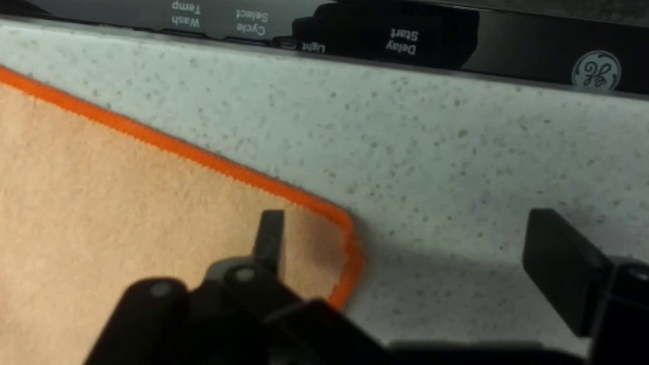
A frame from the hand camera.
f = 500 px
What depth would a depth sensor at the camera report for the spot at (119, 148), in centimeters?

17.3 cm

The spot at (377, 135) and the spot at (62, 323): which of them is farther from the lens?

The spot at (62, 323)

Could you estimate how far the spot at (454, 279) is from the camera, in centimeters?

18.6 cm

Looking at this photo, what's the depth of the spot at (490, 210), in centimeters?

17.7 cm

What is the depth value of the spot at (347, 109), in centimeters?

16.6 cm

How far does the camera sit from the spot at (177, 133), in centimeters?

17.2 cm

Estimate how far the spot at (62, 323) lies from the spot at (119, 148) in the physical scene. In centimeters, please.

8.0 cm

